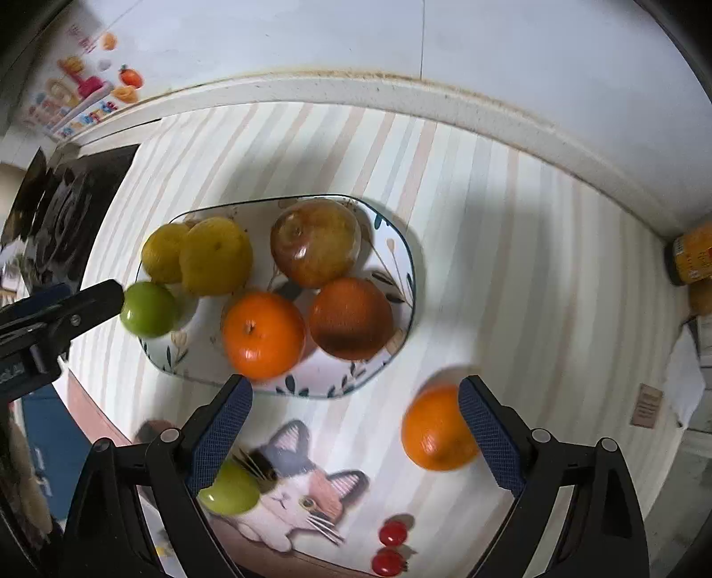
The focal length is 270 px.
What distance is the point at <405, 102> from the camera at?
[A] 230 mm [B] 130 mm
A
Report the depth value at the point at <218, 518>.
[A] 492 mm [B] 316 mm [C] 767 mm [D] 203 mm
D
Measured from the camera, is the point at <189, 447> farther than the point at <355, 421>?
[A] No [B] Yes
A
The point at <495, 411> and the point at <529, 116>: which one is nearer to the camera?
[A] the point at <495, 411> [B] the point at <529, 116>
A
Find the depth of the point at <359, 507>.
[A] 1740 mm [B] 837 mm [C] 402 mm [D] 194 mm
D
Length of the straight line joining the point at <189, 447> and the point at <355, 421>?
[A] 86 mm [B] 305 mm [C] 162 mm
C
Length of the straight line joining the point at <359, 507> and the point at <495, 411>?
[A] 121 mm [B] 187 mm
B
